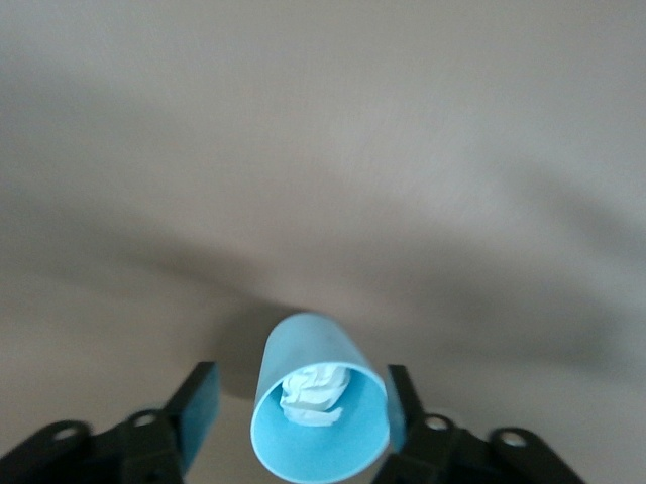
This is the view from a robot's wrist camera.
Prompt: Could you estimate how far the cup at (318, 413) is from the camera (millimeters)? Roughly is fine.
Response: 232

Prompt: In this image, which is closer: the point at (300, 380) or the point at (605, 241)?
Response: point at (300, 380)

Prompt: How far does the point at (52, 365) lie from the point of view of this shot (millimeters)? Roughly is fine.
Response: 256

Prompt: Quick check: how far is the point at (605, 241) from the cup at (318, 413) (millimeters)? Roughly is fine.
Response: 253

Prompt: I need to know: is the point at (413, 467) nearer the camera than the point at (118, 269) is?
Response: yep

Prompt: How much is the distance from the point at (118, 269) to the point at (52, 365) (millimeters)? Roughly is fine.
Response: 81

